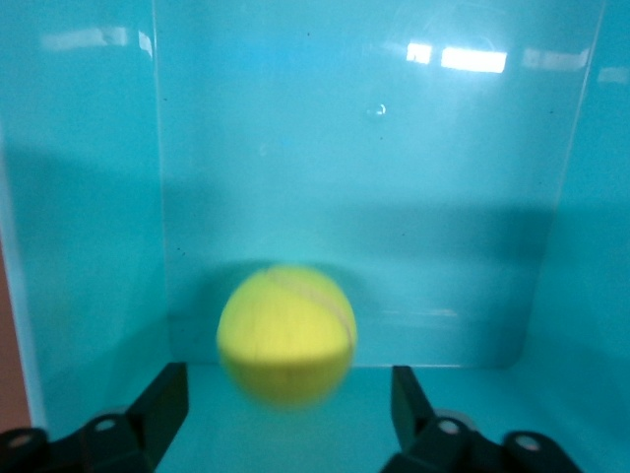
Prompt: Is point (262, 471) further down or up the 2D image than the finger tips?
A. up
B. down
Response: B

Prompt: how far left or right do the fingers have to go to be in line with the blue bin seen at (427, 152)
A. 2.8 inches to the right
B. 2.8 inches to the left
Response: A

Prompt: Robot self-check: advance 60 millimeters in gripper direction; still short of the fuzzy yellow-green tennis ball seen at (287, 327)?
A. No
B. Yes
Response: A

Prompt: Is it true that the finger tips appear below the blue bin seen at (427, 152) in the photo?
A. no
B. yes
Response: B

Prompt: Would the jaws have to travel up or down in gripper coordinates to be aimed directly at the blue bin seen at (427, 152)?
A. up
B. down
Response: A

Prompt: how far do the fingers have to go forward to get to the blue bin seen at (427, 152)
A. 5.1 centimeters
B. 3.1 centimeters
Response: A

